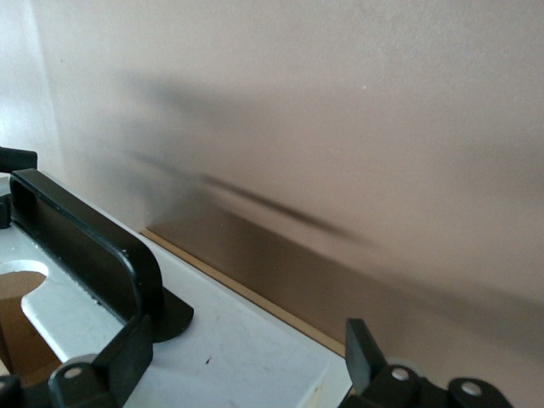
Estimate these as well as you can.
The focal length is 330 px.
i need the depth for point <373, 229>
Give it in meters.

0.240 m

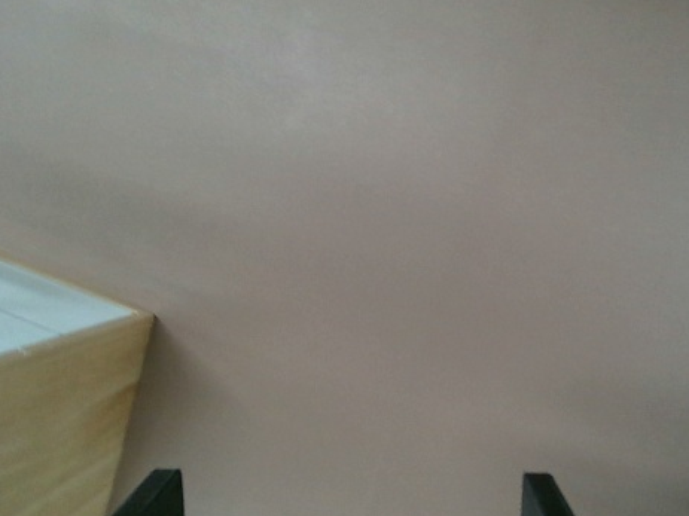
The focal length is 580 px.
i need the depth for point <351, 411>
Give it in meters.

0.554 m

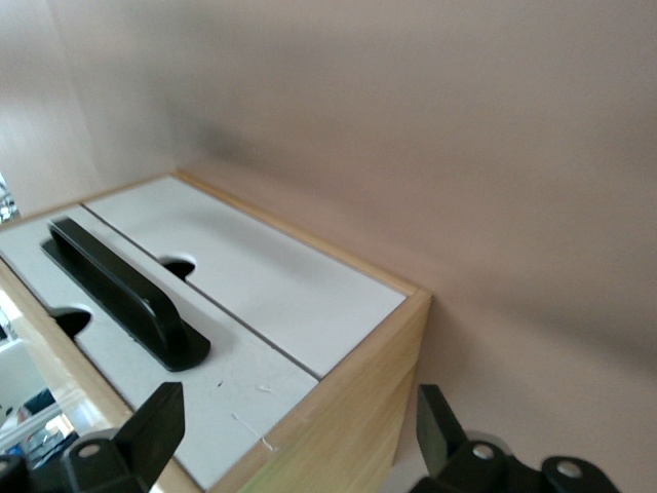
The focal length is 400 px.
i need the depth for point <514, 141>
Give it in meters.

0.211 m

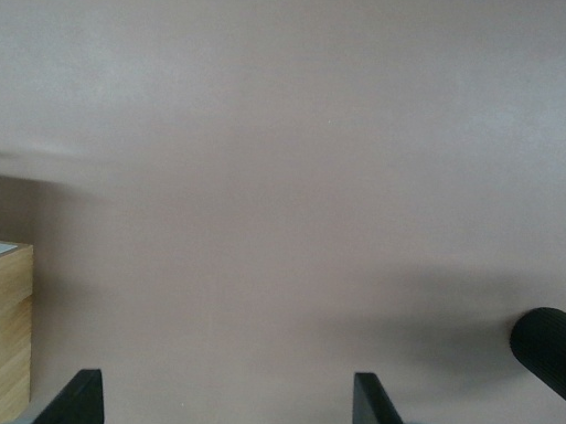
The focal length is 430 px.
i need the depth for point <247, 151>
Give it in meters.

0.582 m

